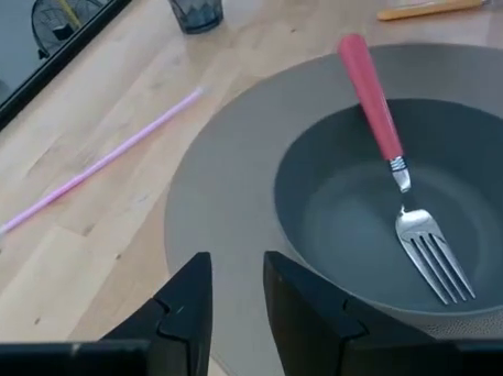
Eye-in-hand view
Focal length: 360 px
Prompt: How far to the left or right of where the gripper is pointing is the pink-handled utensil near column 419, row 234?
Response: Right 13 centimetres

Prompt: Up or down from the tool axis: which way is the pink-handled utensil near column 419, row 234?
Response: Down

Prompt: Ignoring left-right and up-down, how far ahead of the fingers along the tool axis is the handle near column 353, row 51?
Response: 18 centimetres

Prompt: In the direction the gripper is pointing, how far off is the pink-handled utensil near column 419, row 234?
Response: 12 centimetres

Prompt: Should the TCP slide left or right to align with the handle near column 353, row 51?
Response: Right

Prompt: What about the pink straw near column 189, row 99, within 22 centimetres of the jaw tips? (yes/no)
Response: No

